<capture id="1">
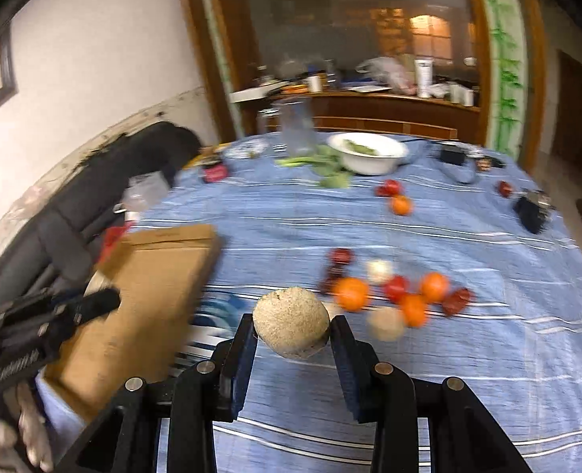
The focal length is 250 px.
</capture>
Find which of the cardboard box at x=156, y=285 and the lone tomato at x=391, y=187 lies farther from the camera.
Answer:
lone tomato
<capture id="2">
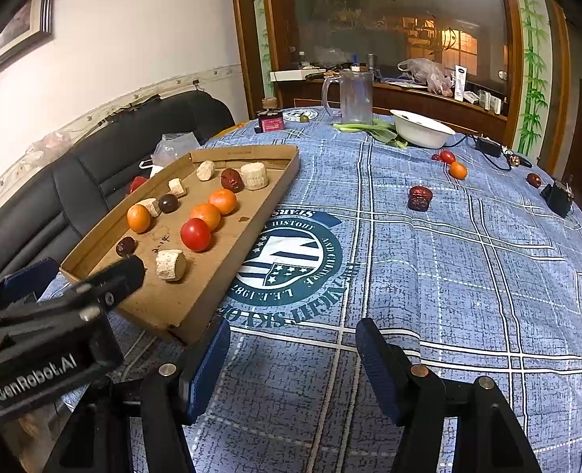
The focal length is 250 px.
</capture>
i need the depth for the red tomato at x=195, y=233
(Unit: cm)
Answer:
22.1
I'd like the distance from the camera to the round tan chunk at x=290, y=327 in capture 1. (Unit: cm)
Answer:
10.1
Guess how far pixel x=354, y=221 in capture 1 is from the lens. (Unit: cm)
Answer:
35.4
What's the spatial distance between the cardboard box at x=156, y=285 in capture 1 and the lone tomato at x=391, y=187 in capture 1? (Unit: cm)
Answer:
39.9
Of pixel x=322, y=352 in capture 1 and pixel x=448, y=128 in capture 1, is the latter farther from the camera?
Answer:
Yes
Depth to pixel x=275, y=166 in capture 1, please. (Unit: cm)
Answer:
55.3
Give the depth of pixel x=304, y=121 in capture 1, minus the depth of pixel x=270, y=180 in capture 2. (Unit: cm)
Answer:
14.5
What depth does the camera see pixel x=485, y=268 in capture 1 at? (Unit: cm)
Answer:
23.6
